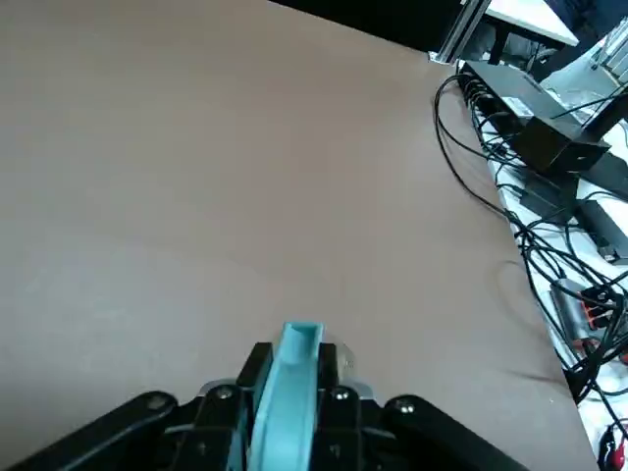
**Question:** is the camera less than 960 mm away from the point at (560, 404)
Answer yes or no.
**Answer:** Yes

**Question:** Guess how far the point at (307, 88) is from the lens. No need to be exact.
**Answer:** 716 mm

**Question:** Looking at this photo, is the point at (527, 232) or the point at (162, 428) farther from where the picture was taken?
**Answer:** The point at (527, 232)

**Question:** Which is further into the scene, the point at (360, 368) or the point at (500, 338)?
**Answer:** The point at (500, 338)

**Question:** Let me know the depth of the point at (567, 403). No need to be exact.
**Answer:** 451 mm

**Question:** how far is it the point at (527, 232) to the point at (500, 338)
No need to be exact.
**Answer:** 237 mm

